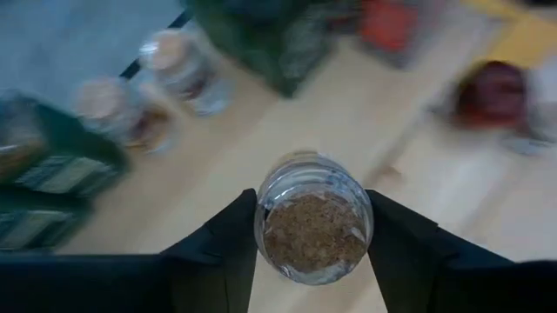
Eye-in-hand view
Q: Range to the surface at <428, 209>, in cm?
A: 31.0 cm or so.
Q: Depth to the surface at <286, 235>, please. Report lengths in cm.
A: 7.9 cm or so.
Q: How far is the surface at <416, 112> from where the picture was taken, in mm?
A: Approximately 197 mm.
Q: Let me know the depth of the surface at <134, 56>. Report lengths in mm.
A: Somewhere near 1470 mm.
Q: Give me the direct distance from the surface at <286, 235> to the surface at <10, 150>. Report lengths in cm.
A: Roughly 16.5 cm in a straight line.
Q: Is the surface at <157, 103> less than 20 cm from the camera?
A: no
